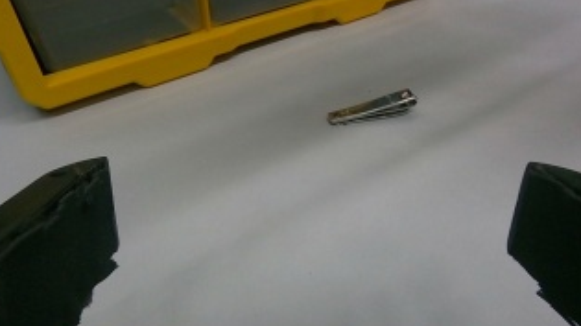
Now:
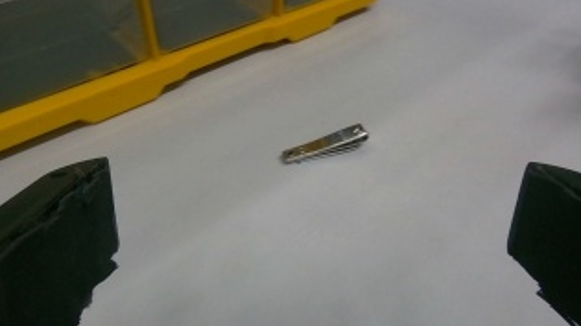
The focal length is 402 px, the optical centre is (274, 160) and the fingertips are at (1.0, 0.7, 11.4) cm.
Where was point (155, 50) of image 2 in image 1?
[208, 21]
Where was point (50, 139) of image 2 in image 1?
[107, 98]
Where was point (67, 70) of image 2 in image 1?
[126, 34]
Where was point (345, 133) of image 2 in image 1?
[393, 97]
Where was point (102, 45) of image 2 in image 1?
[158, 18]
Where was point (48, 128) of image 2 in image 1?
[107, 86]
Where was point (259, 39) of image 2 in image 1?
[308, 18]
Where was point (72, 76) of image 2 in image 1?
[130, 42]
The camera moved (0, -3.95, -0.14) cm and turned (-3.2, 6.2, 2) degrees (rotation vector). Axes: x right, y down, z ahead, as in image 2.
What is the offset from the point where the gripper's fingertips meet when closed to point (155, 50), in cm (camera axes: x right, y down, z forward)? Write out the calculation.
Same point in image 1: (208, 21)
Lens distortion: small
With the camera's turn undone = (208, 21) rotated by (3.2, -6.2, -2) degrees = (155, -5)
Shift in y = -5 - 50 = -55 px
Pixels from centre = -5 - 160 = -165 px
Depth = (focal length * move down - pixels from centre * move ahead) / shift = (402 * (-3.95) - (-165) * (-0.14)) / (-55) = (-1587.9 - 23.1) / (-55) = -1611 / (-55) = 29.3 cm
Right of the camera = (x - centre x) * depth / focal length = (155 - 274) * 29.3 / 402 = -8.7 cm
Down from the camera = (y - centre y) * depth / focal length = (50 - 160) * 29.3 / 402 = -8.0 cm
Offset = (right, down, depth) - fingertips = (-8.7, -8.0, 29.3) - (1.0, 0.7, 11.4) = (-9.7, -8.7, 17.9) cm
Is that point where the fingertips would close? no
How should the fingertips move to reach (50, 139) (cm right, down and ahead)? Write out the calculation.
Same point in image 1: (107, 98)
Lens distortion: small
With the camera's turn undone = (107, 98) rotated by (3.2, -6.2, -2) degrees = (49, 78)
Shift in y = 78 - 139 = -61 px
Pixels from centre = 78 - 160 = -82 px
Depth = (focal length * move down - pixels from centre * move ahead) / shift = (402 * (-3.95) - (-82) * (-0.14)) / (-61) = (-1587.9 - 11.48) / (-61) = -1599.38 / (-61) = 26.2 cm
Right of the camera = (x - centre x) * depth / focal length = (50 - 274) * 26.2 / 402 = -14.6 cm
Down from the camera = (y - centre y) * depth / focal length = (139 - 160) * 26.2 / 402 = -1.4 cm
Offset = (right, down, depth) - fingertips = (-14.6, -1.4, 26.2) - (1.0, 0.7, 11.4) = (-15.6, -2.1, 14.8) cm
Is that point where the fingertips would close? no
